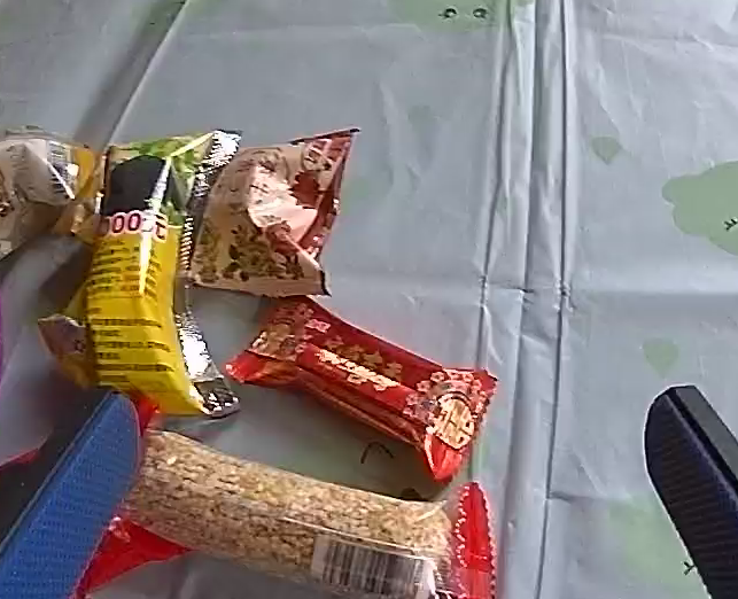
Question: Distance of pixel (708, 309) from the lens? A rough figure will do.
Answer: 0.22 metres

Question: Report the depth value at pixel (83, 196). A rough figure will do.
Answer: 0.25 metres

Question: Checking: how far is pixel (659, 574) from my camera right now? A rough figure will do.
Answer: 0.18 metres

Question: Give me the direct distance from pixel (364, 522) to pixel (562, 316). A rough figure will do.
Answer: 0.10 metres

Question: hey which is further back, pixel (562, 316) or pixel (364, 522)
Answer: Pixel (562, 316)

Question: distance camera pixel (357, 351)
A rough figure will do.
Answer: 0.21 metres

